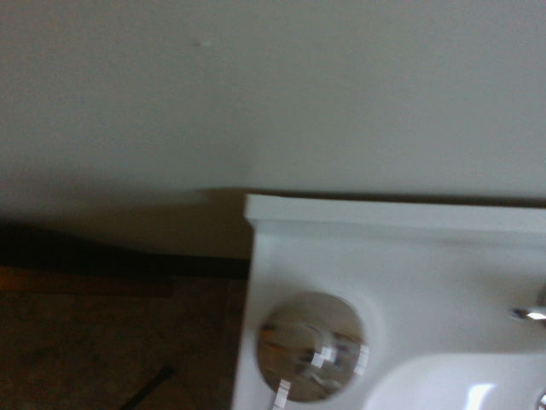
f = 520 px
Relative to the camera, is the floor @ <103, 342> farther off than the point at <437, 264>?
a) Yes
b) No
a
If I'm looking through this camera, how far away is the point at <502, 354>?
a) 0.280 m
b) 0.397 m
b
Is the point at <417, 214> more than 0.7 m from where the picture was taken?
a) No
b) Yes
a
